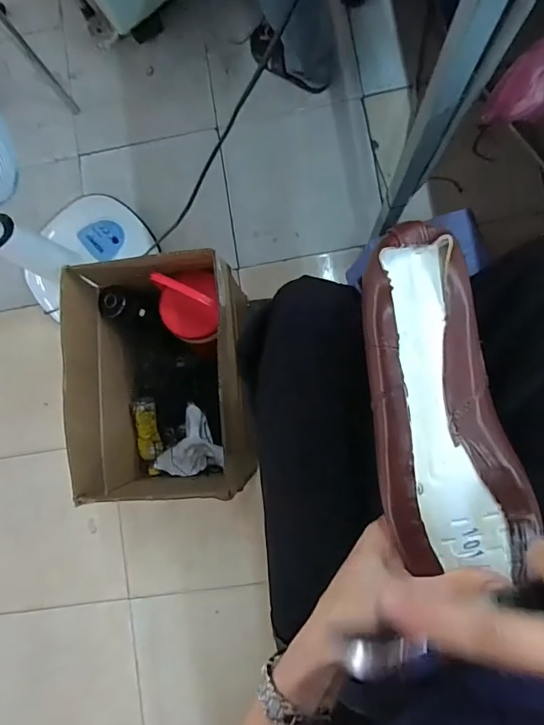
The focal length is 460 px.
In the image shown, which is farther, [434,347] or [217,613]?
[217,613]

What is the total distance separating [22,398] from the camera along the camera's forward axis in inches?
49.10

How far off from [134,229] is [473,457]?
112.6 cm

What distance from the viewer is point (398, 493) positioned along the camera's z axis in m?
0.269

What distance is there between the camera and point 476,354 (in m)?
0.277

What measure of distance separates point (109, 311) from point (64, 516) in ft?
1.913

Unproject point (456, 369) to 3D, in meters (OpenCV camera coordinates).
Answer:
(0.110, 0.004, 0.271)

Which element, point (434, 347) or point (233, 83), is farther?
point (233, 83)

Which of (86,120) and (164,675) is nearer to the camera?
(164,675)

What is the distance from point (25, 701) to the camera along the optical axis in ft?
3.929

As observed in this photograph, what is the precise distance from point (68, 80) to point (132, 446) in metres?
1.066

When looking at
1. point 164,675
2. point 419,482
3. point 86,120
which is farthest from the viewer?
point 86,120

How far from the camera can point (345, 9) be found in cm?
124.0

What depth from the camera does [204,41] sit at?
4.204 ft

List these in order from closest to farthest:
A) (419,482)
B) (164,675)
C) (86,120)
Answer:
(419,482) → (164,675) → (86,120)

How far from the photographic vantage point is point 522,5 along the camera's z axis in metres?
0.405

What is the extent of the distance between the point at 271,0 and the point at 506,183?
2.357ft

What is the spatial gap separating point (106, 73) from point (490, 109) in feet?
3.429

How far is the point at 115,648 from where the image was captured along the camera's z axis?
1.180 meters

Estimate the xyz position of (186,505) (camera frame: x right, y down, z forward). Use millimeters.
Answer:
(-226, 381, 1214)

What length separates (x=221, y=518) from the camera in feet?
3.969

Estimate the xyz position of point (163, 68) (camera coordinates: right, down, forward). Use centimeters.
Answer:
(-30.8, -83.3, 129.2)

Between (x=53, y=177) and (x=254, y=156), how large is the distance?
55.4 centimetres
